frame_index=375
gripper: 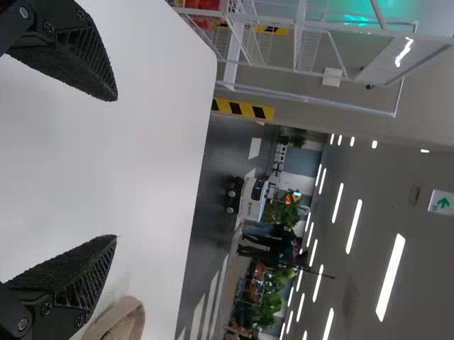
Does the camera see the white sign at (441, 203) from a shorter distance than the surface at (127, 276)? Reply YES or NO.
NO

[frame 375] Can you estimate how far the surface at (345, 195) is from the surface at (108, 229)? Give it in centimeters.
793

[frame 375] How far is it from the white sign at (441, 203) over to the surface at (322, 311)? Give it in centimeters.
535

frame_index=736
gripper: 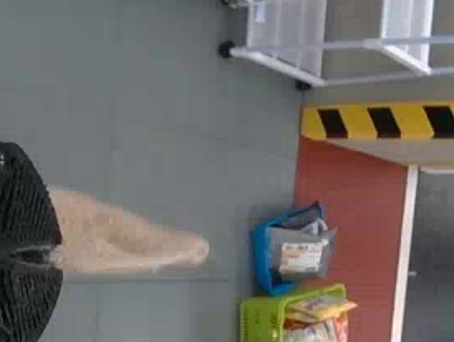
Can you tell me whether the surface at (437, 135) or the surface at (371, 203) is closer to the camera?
surface at (437, 135)

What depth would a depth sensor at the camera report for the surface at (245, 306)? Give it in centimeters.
196

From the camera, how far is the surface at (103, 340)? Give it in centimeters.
160

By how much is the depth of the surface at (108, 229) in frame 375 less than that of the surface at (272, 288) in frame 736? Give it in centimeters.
167

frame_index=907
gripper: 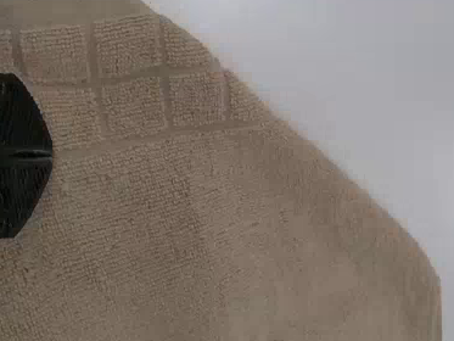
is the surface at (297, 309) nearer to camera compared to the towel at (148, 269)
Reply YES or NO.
NO

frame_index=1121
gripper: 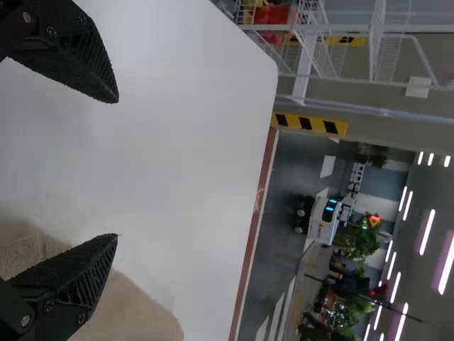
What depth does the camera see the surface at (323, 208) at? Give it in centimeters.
469

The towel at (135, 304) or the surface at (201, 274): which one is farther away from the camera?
surface at (201, 274)

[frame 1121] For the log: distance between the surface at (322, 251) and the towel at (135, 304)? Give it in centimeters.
895

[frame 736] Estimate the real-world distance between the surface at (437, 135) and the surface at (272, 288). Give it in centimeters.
68

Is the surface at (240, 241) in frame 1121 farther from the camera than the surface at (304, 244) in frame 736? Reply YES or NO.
NO

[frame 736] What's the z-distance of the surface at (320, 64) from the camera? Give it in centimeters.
214

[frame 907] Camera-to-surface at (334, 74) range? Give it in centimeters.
30

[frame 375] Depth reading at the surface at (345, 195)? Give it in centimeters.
748

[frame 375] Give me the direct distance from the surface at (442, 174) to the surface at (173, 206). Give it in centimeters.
366

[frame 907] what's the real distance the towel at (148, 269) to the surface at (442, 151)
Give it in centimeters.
26

